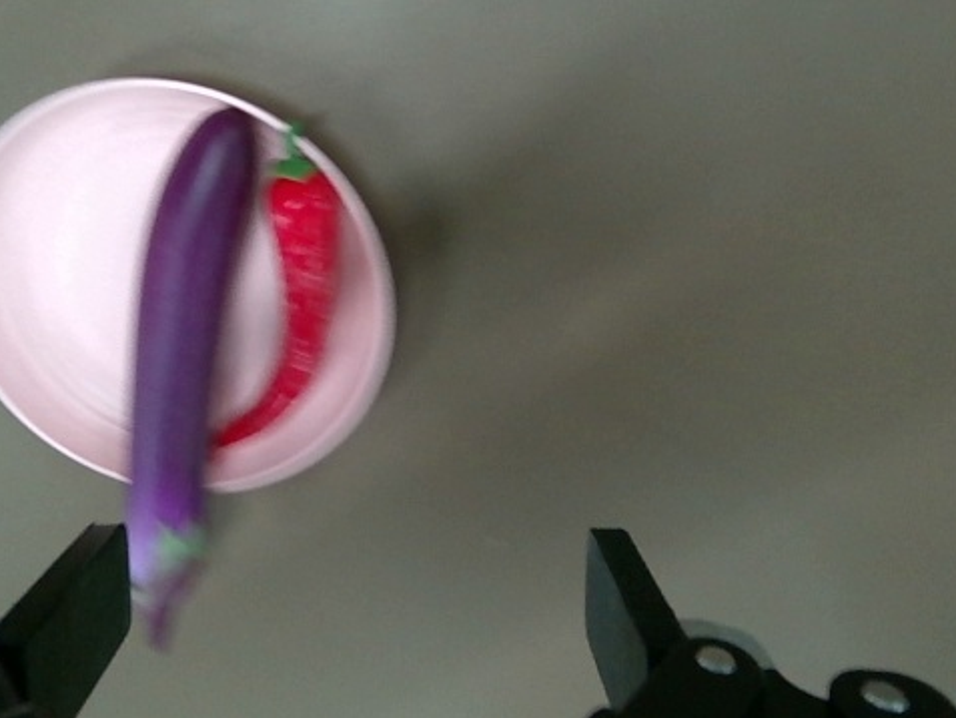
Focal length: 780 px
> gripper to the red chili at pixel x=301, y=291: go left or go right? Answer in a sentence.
That's left.
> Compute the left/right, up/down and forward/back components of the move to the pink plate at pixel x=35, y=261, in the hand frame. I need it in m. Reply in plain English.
About 0.167 meters to the left, 0.039 meters up and 0.203 meters forward.
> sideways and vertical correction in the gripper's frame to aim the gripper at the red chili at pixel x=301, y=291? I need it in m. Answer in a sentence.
Aligning the claw with the red chili at pixel x=301, y=291 in the tool frame takes 0.038 meters to the left and 0.028 meters up.
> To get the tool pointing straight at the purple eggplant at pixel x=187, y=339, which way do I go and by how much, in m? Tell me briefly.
Just 0.086 meters to the left and 0.008 meters up.
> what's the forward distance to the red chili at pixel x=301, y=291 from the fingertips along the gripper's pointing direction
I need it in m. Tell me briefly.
Roughly 0.183 meters ahead of the tips.
